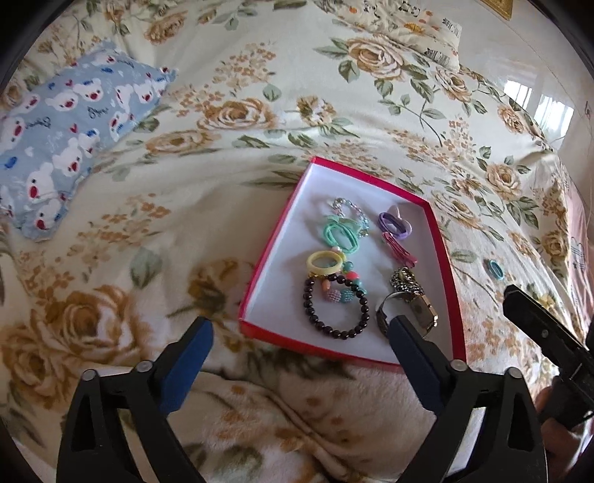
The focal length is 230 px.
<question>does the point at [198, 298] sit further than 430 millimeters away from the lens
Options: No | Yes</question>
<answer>No</answer>
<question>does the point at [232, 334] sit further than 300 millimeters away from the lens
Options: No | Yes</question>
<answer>No</answer>
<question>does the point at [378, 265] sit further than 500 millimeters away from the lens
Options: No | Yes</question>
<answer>No</answer>
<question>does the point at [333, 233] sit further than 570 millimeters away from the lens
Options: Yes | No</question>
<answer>No</answer>
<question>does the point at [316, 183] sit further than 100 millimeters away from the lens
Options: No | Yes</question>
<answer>Yes</answer>
